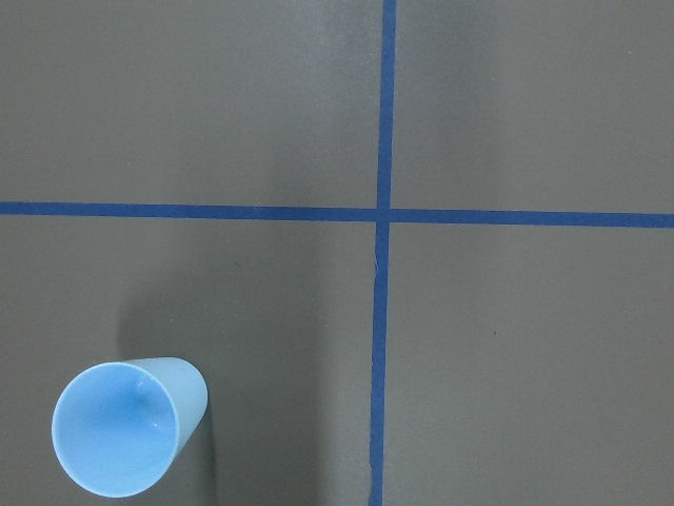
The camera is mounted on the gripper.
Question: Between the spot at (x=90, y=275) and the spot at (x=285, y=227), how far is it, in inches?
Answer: They're about 6.1 in apart.

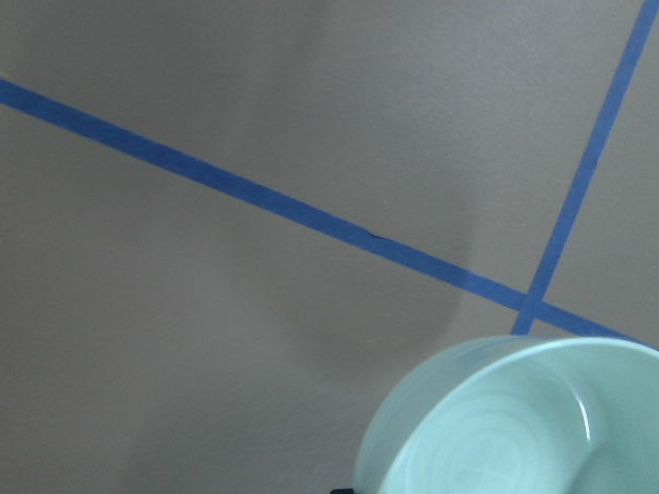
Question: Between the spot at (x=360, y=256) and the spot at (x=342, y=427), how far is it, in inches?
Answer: They're about 3.5 in apart.

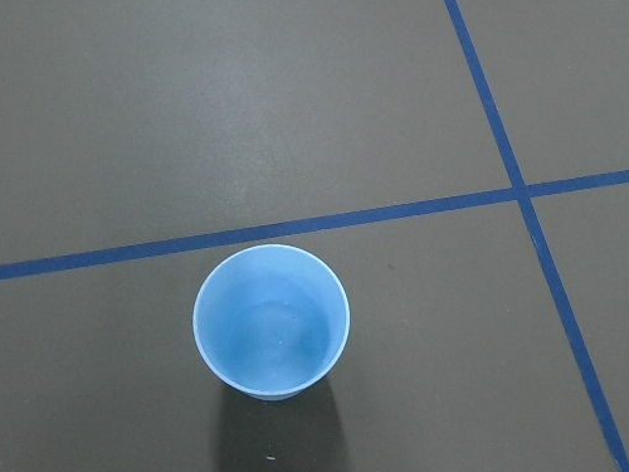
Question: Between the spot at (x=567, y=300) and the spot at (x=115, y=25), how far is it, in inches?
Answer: They're about 15.4 in apart.

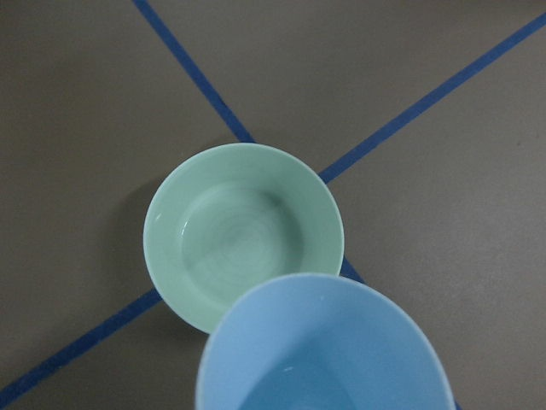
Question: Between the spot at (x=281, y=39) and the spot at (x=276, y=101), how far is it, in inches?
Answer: They're about 2.3 in apart.

